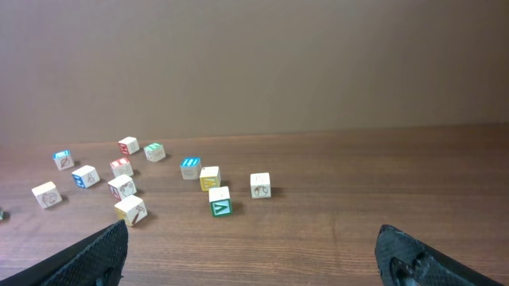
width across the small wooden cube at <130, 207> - 1.6 inches
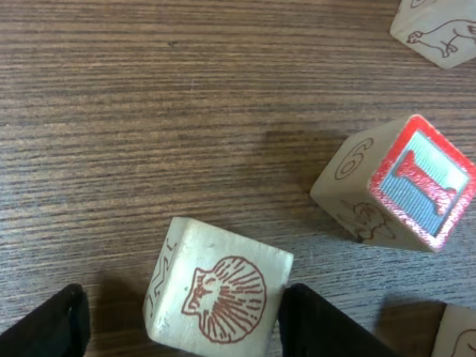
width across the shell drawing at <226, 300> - 0.8 inches
